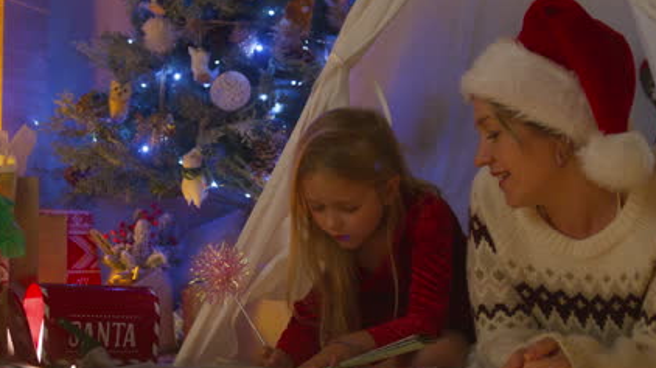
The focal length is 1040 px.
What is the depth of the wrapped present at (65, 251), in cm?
337.7
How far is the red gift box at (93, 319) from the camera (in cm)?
266.2
